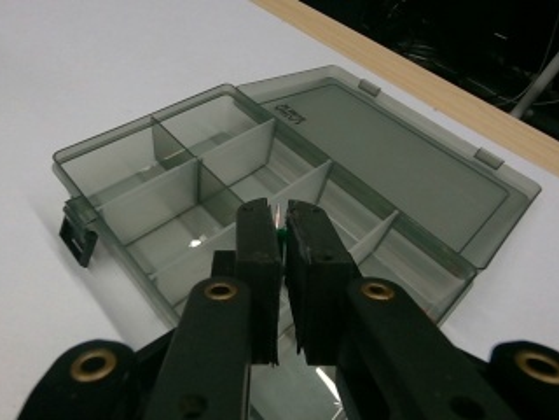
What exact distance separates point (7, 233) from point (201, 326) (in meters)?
0.208

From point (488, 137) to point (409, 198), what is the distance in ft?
0.520

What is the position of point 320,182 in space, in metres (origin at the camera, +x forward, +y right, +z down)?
(0.239, 0.025, -0.017)

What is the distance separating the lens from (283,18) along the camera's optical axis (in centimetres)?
48.1

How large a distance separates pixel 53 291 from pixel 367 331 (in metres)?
0.188

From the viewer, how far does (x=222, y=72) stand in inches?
13.73

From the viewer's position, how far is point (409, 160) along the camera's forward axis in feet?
0.993

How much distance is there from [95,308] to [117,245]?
0.046 meters

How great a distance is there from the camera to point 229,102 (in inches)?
10.63

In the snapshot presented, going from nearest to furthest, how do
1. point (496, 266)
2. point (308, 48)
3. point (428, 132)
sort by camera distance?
point (496, 266), point (428, 132), point (308, 48)

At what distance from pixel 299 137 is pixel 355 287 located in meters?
0.178

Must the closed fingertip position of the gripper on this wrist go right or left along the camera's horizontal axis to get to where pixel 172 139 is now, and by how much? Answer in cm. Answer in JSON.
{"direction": "left", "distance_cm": 6.3}

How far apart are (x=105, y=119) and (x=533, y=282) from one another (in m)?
0.316

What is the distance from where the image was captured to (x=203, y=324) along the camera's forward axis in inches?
2.37

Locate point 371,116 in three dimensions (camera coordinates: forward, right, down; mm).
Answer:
(329, 77, -79)

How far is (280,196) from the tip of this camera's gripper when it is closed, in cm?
9.7

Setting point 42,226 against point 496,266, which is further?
point 496,266

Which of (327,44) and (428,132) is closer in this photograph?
(428,132)

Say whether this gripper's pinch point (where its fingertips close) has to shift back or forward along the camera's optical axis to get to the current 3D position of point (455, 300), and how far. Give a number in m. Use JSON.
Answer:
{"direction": "forward", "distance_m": 0.073}

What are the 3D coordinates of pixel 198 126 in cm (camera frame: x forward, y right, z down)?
(26.1, -5.7, -5.8)

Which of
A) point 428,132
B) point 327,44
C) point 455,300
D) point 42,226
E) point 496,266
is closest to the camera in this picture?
point 455,300

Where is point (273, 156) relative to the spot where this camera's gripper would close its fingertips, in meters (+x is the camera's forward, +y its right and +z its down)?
(0.158, -0.004, -0.044)

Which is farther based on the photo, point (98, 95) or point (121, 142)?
point (98, 95)

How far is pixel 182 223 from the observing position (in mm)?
233

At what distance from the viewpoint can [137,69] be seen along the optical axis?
0.331 meters

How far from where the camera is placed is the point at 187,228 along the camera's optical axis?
231 millimetres

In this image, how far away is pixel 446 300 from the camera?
19.8 cm
